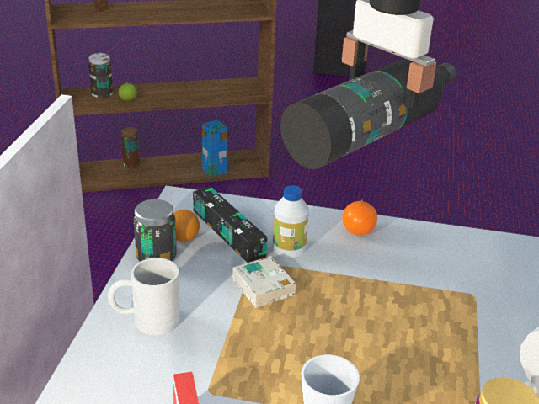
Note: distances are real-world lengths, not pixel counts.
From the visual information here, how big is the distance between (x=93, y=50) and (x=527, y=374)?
3.35m

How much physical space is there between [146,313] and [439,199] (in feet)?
6.28

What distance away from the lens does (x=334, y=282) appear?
1.31 metres

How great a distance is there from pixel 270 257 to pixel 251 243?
4.0 centimetres

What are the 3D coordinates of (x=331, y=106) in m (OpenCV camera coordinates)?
(0.077, -0.119, 0.984)

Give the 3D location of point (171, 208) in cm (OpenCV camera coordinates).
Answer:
(-16.1, 1.0, 130.2)

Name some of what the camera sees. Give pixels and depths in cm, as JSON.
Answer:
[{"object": "mug", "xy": [152, 300], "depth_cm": 114.9}, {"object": "bottle", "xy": [356, 114], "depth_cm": 99.9}]

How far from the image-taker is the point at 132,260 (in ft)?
4.39

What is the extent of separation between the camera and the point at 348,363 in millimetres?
1031

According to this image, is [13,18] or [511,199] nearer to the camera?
[511,199]

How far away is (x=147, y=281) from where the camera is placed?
1209 mm

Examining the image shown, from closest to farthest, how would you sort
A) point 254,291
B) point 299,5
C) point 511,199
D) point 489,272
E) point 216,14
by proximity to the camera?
point 254,291
point 489,272
point 216,14
point 511,199
point 299,5

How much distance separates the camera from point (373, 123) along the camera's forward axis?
3.348ft

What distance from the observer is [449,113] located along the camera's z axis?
3508 millimetres

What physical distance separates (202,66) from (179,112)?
50.5 centimetres

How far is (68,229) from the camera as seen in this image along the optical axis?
5.142ft

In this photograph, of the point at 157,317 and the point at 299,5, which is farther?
the point at 299,5

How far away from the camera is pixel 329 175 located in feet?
9.88
